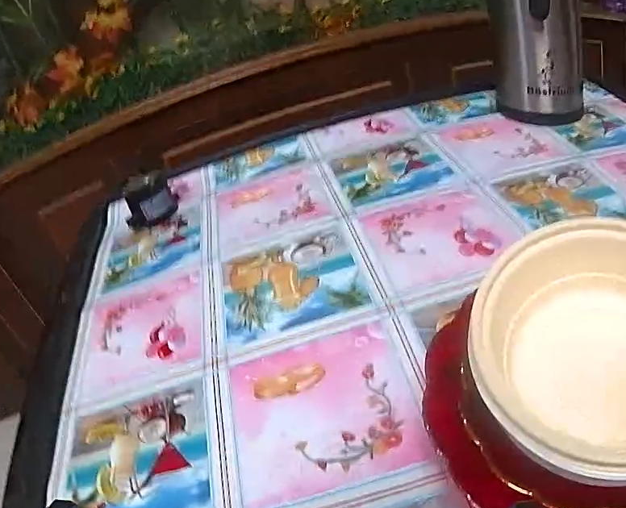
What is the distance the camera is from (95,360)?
43.4 cm

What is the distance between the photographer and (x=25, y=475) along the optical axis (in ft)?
1.11

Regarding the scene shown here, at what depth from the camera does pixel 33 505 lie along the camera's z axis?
1.020 ft

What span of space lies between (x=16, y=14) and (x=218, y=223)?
1.09 m

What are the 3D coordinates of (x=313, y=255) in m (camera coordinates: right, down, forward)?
(0.000, 0.001, 0.476)

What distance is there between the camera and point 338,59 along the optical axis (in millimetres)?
1312

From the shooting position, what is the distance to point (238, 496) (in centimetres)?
28.8

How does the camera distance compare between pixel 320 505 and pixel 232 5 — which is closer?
pixel 320 505

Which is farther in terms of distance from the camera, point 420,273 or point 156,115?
point 156,115

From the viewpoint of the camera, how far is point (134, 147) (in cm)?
132.0

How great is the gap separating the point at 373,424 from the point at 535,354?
117 millimetres

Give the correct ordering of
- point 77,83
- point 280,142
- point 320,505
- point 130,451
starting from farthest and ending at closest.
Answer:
point 77,83
point 280,142
point 130,451
point 320,505

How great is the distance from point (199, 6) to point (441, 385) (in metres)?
1.30

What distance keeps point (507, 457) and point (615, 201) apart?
35.4 centimetres

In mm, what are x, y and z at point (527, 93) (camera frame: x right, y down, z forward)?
(281, -224, 595)

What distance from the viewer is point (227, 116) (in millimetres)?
1337

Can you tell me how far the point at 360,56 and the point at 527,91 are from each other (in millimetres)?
814

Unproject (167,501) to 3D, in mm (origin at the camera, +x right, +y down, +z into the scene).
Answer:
(-99, 164, 294)

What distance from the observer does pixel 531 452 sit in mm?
188

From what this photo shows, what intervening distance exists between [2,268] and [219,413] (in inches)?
52.96

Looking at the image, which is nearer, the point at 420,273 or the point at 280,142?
the point at 420,273

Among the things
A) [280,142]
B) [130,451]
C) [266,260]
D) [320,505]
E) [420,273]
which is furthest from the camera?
[280,142]

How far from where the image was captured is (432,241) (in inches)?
17.66
